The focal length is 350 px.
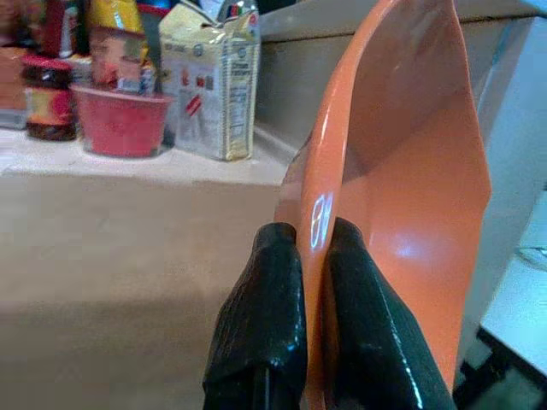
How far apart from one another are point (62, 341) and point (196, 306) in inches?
3.07

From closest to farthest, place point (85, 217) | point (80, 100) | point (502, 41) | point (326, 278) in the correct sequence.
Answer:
point (326, 278) → point (502, 41) → point (85, 217) → point (80, 100)

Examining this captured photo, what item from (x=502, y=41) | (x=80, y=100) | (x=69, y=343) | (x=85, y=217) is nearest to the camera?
(x=69, y=343)

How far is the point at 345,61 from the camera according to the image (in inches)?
3.43

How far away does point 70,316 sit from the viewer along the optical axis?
0.649ft

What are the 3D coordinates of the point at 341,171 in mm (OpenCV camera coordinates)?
(15, -8, 81)

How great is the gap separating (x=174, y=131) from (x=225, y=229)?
315 mm

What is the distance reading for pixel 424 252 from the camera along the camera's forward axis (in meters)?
0.219

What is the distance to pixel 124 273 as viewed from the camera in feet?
0.746

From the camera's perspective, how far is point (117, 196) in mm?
339

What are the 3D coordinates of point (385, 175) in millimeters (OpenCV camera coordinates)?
(67, -18, 213)

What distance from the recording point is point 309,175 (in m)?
0.078

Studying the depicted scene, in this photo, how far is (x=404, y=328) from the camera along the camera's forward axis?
0.060m

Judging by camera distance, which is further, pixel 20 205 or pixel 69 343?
pixel 20 205

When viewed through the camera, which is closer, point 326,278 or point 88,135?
point 326,278

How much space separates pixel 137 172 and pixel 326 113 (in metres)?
0.384

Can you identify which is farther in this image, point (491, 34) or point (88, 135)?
point (88, 135)

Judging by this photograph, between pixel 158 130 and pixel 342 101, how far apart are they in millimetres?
451

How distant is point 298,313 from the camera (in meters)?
0.060

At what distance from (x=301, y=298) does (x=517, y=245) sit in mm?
348

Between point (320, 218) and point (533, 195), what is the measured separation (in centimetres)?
31.0

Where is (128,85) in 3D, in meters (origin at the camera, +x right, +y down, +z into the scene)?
(-0.201, -0.163, 0.470)

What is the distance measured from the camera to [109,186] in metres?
0.362
